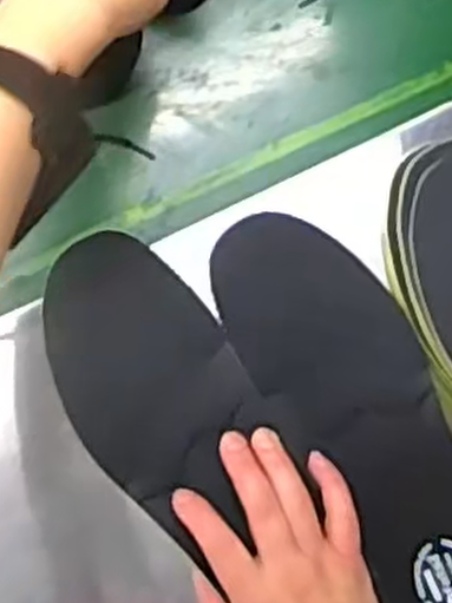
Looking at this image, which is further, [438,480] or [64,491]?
[64,491]

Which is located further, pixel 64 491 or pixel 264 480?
pixel 64 491

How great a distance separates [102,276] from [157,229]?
0.058 m

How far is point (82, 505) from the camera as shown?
66.9cm

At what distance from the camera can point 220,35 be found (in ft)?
1.929

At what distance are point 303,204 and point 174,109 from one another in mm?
102

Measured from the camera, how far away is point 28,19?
38.2 cm

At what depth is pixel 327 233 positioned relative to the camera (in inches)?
21.95

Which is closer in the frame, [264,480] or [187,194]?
[264,480]

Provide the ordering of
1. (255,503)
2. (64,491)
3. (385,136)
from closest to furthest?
(255,503) < (385,136) < (64,491)

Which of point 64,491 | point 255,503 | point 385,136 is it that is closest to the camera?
point 255,503

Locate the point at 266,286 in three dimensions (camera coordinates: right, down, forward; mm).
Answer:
(23, -9, 545)

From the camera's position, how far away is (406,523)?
55.1cm

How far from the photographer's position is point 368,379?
21.61 inches

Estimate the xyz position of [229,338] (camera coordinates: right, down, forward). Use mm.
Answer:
(2, 20, 539)

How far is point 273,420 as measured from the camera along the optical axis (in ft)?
1.763

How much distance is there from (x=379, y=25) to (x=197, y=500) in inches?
12.14

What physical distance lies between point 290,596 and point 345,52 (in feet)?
1.037

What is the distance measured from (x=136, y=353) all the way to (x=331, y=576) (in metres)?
0.154

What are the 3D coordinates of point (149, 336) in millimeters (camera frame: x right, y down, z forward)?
(-43, 19, 535)

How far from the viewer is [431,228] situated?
535 millimetres

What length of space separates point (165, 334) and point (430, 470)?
0.167 meters

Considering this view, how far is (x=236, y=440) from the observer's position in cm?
52.9
